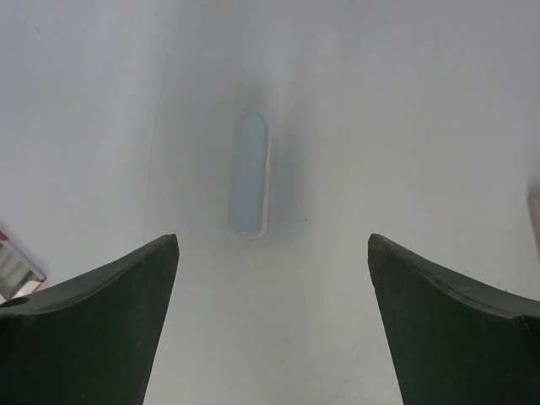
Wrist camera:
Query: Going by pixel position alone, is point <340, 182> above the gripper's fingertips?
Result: yes
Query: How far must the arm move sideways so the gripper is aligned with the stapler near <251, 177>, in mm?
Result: left: 20 millimetres
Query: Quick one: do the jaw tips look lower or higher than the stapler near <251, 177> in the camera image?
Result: lower
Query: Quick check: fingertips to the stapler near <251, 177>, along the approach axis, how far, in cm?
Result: 14 centimetres
